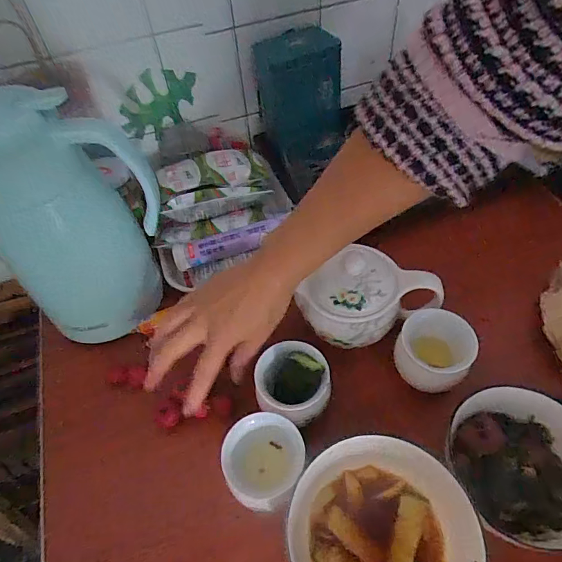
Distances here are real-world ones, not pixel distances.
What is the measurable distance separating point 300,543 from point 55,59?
1.804 ft

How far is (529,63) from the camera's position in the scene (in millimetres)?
198

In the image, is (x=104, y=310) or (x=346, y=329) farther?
(x=104, y=310)

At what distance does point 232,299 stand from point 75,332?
205mm

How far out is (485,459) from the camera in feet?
1.114

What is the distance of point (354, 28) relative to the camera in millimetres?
583

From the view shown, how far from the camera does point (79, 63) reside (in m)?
0.482

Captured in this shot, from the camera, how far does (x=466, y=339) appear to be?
363mm

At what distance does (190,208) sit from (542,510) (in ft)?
1.454

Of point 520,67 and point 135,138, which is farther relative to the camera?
point 135,138

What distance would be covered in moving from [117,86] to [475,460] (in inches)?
22.34

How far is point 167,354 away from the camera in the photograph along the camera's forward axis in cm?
35.7

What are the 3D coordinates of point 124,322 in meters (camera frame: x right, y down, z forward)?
(-0.172, 0.045, 0.452)

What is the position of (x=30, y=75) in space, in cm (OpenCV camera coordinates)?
(-28.3, -23.2, 46.3)

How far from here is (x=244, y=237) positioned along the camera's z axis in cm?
46.9

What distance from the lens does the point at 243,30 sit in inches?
19.87

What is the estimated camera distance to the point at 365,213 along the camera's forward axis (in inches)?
12.12

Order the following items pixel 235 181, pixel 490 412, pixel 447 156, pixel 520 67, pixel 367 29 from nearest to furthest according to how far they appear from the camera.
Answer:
pixel 520 67 → pixel 447 156 → pixel 490 412 → pixel 235 181 → pixel 367 29

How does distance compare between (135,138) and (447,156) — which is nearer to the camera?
(447,156)

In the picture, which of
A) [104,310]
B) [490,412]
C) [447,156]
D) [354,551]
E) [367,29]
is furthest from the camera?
[367,29]

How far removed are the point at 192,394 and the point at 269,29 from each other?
46.1 cm

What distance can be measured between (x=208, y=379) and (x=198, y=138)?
0.377 metres

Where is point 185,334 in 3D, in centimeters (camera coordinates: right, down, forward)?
(-8.2, 4.6, 35.3)
